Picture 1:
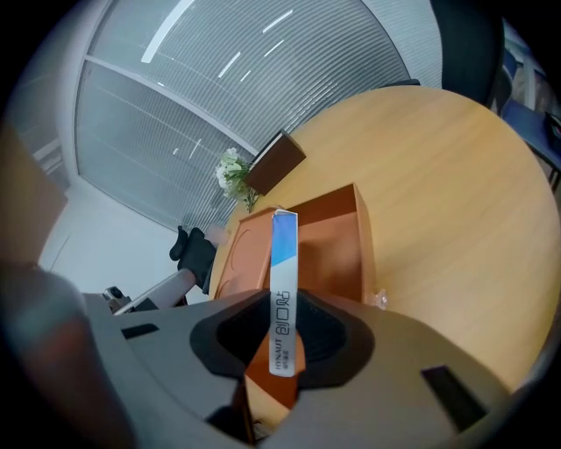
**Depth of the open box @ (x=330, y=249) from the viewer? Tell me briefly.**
17.8cm.

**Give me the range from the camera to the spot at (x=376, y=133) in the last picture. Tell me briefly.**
About 20.5cm from the camera.

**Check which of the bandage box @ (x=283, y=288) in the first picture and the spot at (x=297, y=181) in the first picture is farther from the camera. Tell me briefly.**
Farther: the spot at (x=297, y=181) in the first picture

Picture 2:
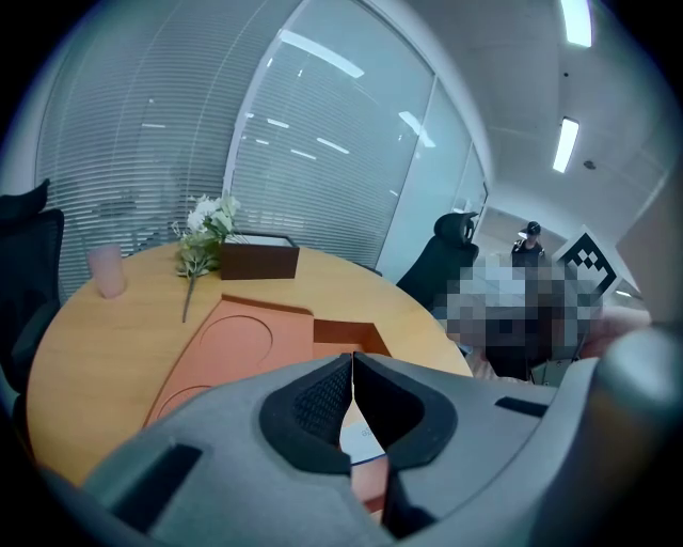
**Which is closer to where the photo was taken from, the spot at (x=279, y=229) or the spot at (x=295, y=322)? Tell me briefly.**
Closer: the spot at (x=295, y=322)

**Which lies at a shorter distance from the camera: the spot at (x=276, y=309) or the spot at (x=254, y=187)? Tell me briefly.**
Going with the spot at (x=276, y=309).

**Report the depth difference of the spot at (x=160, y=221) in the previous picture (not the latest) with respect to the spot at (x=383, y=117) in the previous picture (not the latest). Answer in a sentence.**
It's 78.7cm deeper.

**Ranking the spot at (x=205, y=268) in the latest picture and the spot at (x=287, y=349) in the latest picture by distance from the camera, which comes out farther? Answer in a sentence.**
That would be the spot at (x=205, y=268) in the latest picture.

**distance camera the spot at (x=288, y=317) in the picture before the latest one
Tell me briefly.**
9.7cm, roughly.

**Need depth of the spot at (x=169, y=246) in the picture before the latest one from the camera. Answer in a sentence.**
The camera is 104.8cm from the spot at (x=169, y=246) in the picture before the latest one.

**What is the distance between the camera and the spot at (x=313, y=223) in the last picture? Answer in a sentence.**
The camera is 85.6cm from the spot at (x=313, y=223) in the last picture.

